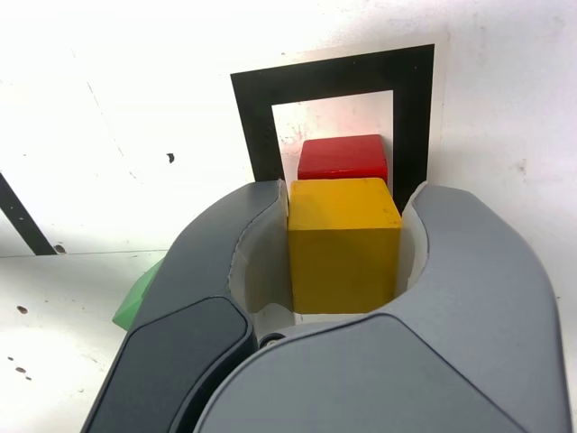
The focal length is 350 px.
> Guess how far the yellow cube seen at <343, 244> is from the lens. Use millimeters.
approximately 117 mm
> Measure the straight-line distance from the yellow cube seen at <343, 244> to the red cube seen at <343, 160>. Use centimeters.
approximately 6.1 cm
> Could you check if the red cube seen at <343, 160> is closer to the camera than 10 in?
yes
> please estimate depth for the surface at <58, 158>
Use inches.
approximately 8.6 in
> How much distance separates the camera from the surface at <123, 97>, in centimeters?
approximately 19.1 cm
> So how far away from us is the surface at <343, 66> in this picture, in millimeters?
approximately 169 mm
